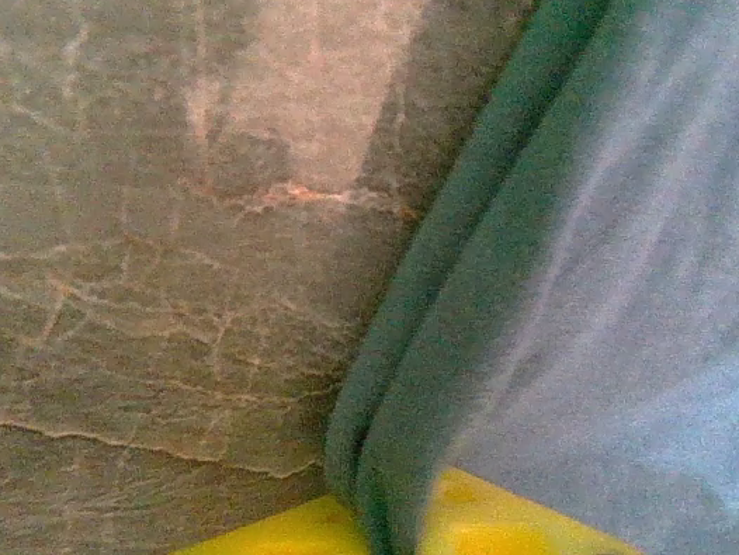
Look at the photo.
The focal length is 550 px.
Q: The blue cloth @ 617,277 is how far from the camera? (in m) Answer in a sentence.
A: From the viewpoint of this photo, the blue cloth @ 617,277 is 0.086 m away.
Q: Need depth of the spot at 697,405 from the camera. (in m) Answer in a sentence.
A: Measured from the camera, the spot at 697,405 is 0.116 m away.
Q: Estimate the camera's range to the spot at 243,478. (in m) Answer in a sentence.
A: From the lens, the spot at 243,478 is about 0.080 m away.
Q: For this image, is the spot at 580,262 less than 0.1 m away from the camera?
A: yes
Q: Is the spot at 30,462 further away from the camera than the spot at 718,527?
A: no
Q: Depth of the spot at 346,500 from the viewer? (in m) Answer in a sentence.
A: From the lens, the spot at 346,500 is about 0.079 m away.
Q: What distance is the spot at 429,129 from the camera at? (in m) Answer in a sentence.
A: The distance from the camera to the spot at 429,129 is 0.068 m.
